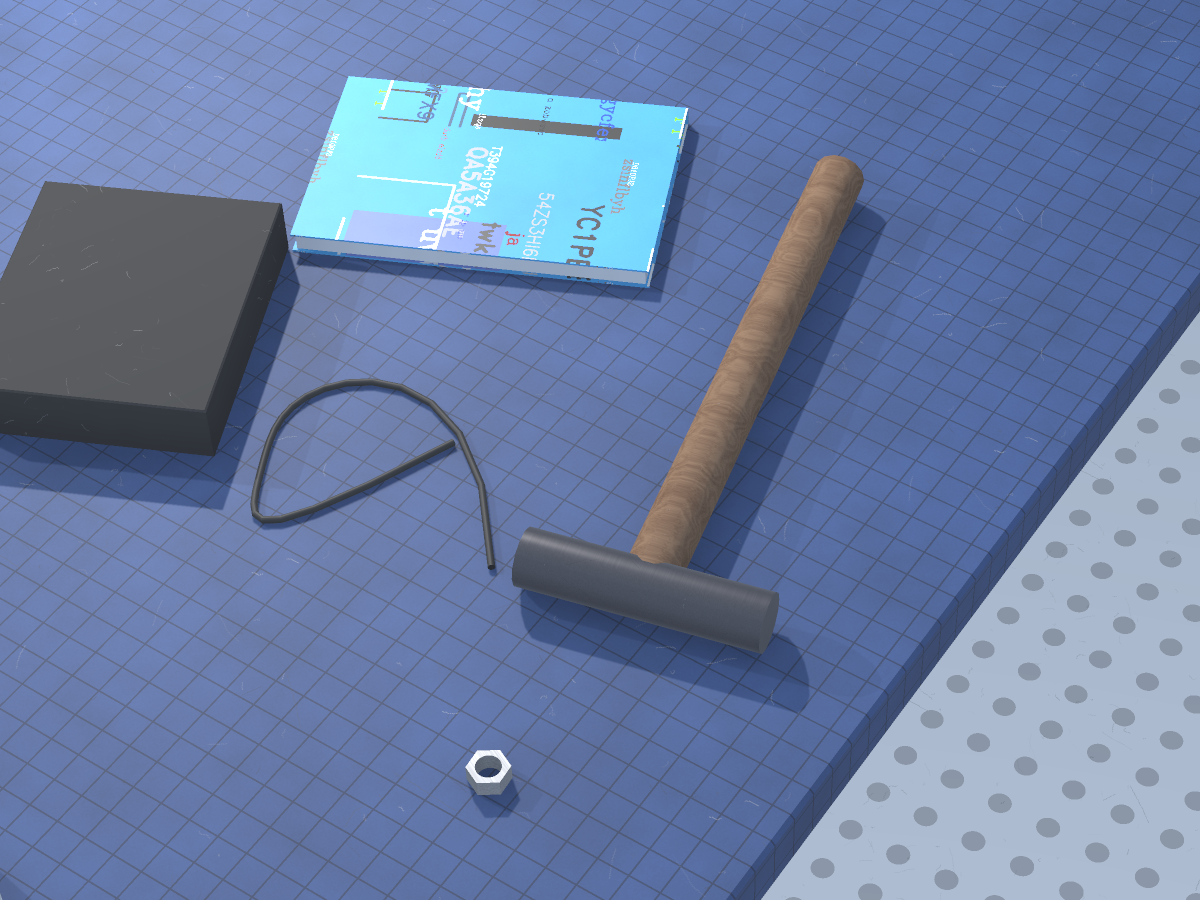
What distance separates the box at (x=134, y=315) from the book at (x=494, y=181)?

0.6 feet

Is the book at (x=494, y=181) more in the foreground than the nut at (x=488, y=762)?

No

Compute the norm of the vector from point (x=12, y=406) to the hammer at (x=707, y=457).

1.0 feet

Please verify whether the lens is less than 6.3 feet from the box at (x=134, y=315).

Yes

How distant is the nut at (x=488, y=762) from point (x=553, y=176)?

1.1 feet

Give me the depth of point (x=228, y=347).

4.1 feet

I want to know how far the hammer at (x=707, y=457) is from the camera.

3.9 feet

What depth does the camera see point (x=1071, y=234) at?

4.3 feet

